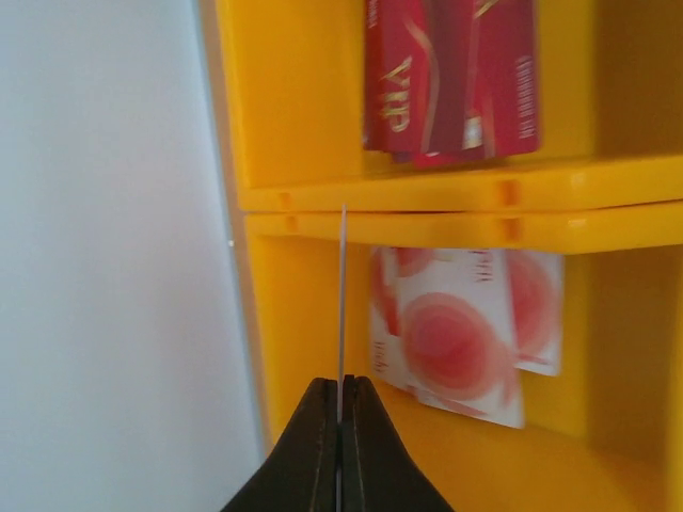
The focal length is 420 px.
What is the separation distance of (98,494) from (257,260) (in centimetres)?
26.5

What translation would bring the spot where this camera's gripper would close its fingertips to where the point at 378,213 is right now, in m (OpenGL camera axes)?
(0.013, 0.047, -0.046)

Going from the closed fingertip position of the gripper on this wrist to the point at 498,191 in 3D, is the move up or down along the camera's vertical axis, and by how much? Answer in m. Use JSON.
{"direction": "up", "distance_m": 0.050}

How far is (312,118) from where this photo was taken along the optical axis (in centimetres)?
19.8

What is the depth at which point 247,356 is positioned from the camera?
397 mm

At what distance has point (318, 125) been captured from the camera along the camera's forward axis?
0.659ft

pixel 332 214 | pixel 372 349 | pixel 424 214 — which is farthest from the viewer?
pixel 372 349

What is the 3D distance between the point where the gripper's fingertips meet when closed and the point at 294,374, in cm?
11.8

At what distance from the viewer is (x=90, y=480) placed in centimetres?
31.2

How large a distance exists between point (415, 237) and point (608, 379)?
10.1 centimetres

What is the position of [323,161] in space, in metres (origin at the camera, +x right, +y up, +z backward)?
(-0.007, 0.044, -0.203)

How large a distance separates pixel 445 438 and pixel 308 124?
16.0 centimetres

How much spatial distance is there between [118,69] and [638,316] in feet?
1.152

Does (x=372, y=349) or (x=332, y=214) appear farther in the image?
(x=372, y=349)

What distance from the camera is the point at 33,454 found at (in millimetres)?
285

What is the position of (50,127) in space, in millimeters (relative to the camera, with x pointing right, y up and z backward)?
(-195, 85, -281)

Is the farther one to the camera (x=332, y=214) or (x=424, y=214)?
(x=332, y=214)

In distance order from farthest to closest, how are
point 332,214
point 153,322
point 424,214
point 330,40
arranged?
point 153,322, point 330,40, point 332,214, point 424,214

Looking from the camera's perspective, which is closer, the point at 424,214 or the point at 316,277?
the point at 424,214

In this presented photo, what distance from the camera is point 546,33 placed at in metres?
0.156

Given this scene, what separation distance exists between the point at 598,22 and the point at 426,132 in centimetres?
6.9

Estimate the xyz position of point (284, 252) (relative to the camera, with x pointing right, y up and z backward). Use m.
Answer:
(-0.025, 0.000, -0.197)

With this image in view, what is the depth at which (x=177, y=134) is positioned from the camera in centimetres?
34.3

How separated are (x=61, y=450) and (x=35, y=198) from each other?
17.9cm

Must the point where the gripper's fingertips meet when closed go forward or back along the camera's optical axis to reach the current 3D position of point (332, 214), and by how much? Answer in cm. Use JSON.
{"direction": "forward", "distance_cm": 5.9}

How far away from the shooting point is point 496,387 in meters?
0.185

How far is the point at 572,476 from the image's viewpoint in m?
0.161
